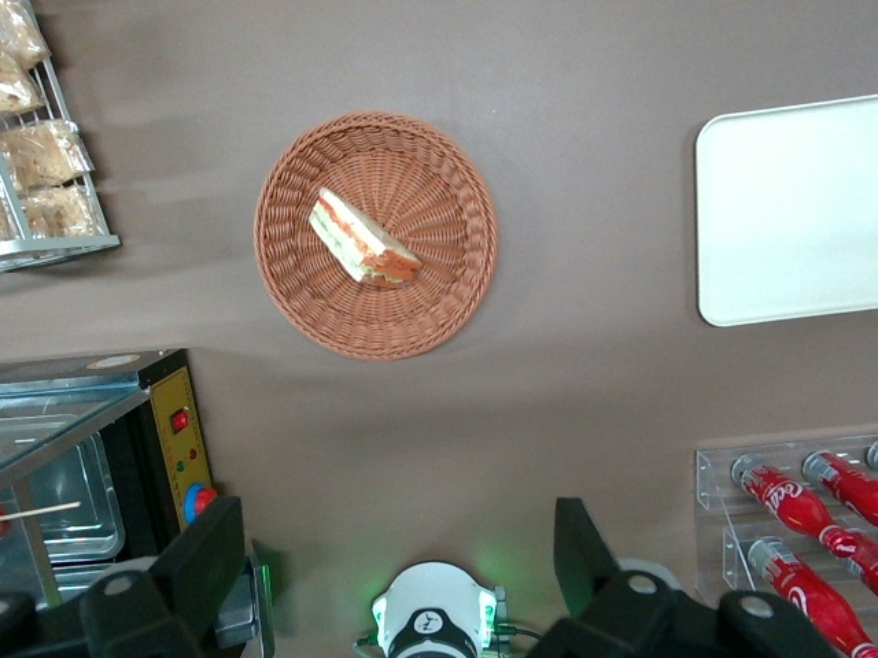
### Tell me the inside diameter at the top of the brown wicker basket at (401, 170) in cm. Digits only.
28

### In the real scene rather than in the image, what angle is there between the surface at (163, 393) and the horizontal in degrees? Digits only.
89

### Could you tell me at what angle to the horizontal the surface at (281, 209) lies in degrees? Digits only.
46

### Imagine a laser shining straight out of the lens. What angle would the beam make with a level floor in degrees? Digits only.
78

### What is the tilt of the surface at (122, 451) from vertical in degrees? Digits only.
85

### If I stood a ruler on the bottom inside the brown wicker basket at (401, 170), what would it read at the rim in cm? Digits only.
4

